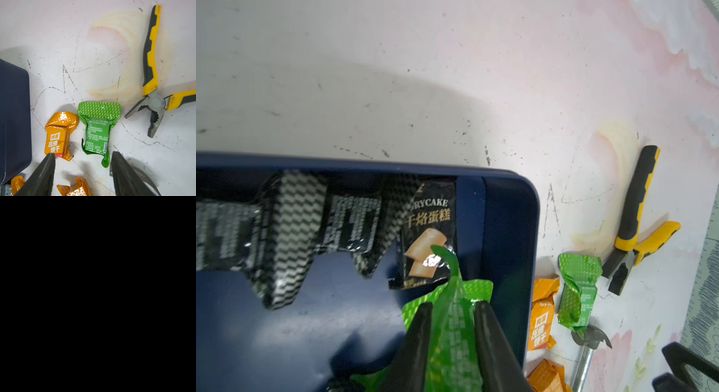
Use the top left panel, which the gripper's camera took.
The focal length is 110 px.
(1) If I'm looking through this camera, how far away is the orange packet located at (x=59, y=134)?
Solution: approximately 17.7 cm
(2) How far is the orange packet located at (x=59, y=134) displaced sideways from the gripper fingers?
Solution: left by 3.7 cm
